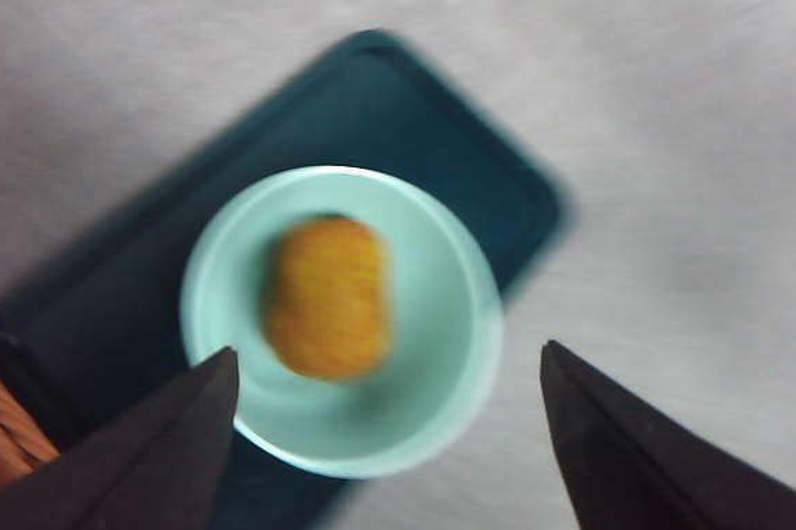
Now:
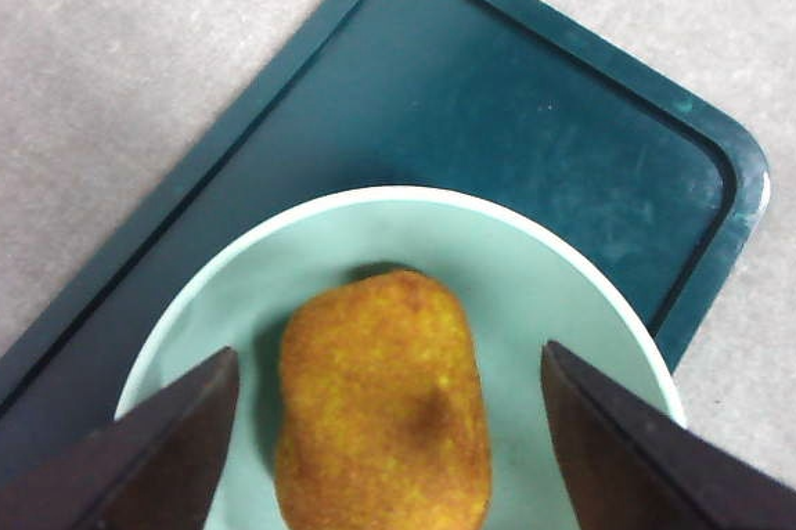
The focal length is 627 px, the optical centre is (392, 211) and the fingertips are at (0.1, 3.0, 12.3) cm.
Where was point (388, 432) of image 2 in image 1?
[335, 297]
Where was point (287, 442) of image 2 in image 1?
[283, 297]
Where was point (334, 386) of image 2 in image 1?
[308, 271]
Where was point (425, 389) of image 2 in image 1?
[357, 279]
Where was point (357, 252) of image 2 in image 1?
[325, 205]
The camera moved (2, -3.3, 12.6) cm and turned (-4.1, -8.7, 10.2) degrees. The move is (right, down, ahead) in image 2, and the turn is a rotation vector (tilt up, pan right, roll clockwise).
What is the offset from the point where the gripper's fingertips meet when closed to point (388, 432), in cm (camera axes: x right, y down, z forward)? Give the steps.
Match in image 1: (335, 297)
Lens distortion: small
Corrected for the turn = (335, 297) rotated by (4.1, 8.7, -10.2) degrees = (442, 252)
Disparity in y = 252 - 432 = -180 px
Pixels from centre = 252 - 211 = 41 px
Depth = (focal length * move down - pixels from centre * move ahead) / disparity = (627 * (-3.3) - 41 * 12.6) / (-180) = (-2069.1 - 516.6) / (-180) = -2585.7 / (-180) = 14.4 cm
Right of the camera = (x - centre x) * depth / focal length = (388 - 392) * 14.4 / 627 = -0.1 cm
Down from the camera = (y - centre y) * depth / focal length = (432 - 211) * 14.4 / 627 = 5.1 cm
Offset = (right, down, depth) - fingertips = (-0.1, 5.1, 14.4) - (0.1, 3.0, 12.3) = (-0.2, 2.1, 2.1) cm
Is that point where the fingertips would close? no
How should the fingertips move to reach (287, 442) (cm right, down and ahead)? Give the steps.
Match in image 1: (283, 297)
Lens distortion: small
Corrected for the turn = (283, 297) rotated by (4.1, 8.7, -10.2) degrees = (392, 260)
Disparity in y = 260 - 442 = -182 px
Pixels from centre = 260 - 211 = 49 px
Depth = (focal length * move down - pixels from centre * move ahead) / disparity = (627 * (-3.3) - 49 * 12.6) / (-182) = (-2069.1 - 617.4) / (-182) = -2686.5 / (-182) = 14.8 cm
Right of the camera = (x - centre x) * depth / focal length = (287 - 392) * 14.8 / 627 = -2.5 cm
Down from the camera = (y - centre y) * depth / focal length = (442 - 211) * 14.8 / 627 = 5.5 cm
Offset = (right, down, depth) - fingertips = (-2.5, 5.5, 14.8) - (0.1, 3.0, 12.3) = (-2.6, 2.5, 2.5) cm
Is that point where the fingertips would close? no
